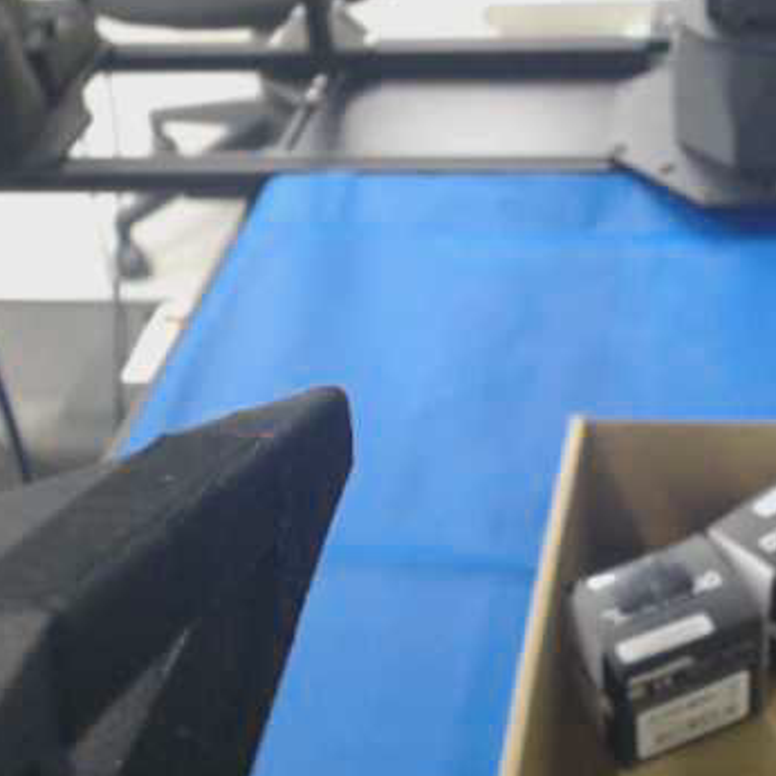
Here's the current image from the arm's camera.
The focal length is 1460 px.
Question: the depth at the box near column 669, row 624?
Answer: 502 millimeters

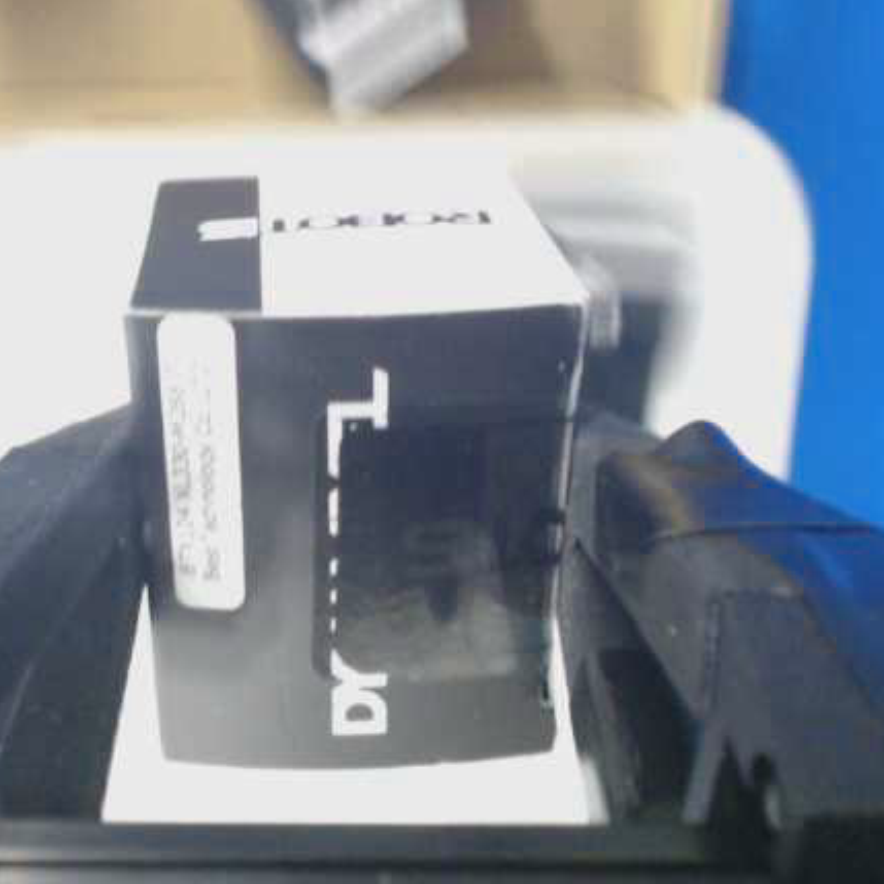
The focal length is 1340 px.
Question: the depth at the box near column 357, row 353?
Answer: 137 millimeters

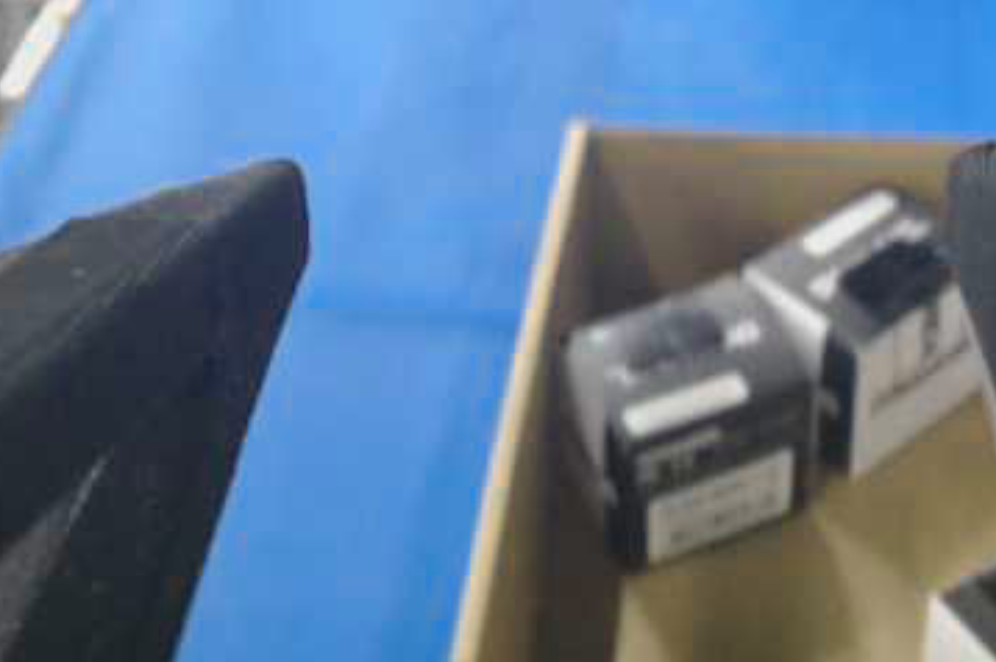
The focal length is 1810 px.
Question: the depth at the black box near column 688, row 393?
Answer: 481 millimeters

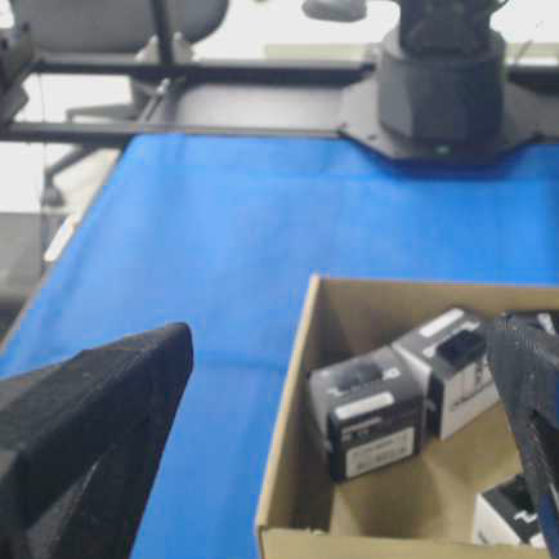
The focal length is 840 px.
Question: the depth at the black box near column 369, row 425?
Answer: 478 millimeters

